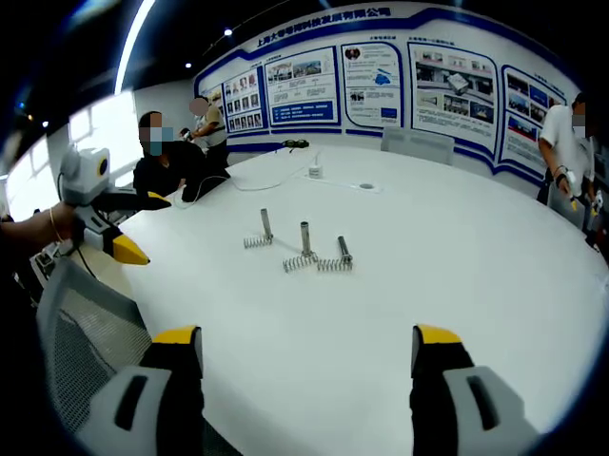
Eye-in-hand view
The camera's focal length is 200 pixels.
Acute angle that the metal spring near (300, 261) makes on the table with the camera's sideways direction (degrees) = 21
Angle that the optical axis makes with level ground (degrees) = 32
